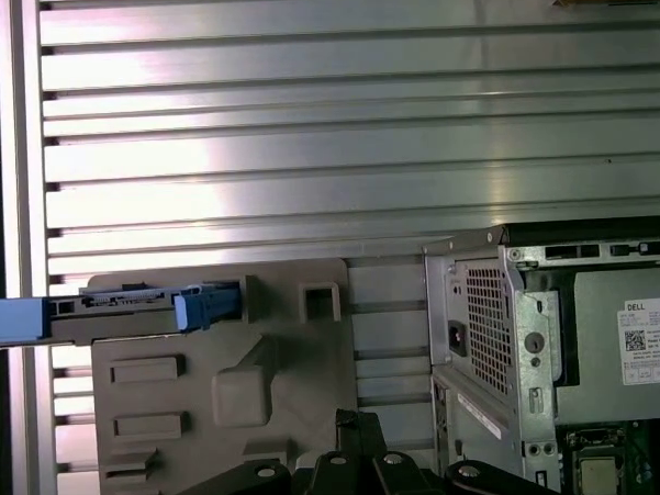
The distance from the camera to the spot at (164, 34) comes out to 15.1 inches.
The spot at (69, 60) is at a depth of 15.0 inches.
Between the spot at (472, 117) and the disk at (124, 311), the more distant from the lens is the spot at (472, 117).
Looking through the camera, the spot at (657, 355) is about 8.5 inches away.
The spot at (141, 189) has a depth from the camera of 14.7 inches.
